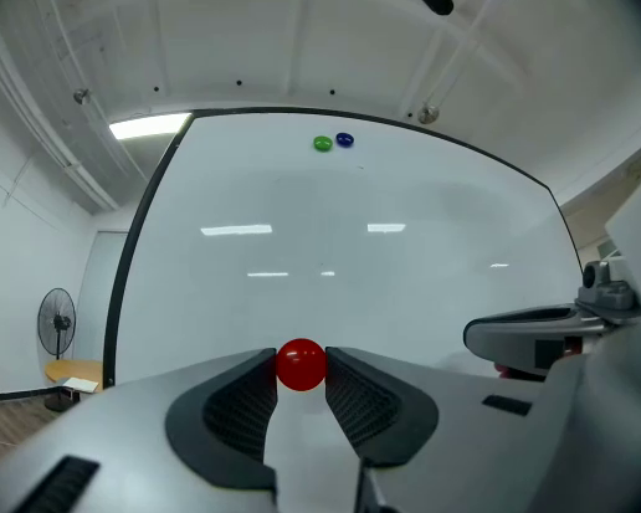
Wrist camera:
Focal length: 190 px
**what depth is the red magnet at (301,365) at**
10.3 cm

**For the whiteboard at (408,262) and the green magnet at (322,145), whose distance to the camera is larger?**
the green magnet

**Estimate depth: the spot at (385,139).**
29.9 cm

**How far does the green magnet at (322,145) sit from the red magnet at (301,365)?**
27.8 cm

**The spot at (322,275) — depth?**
19.3 cm

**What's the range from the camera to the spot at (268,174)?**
23.1 cm

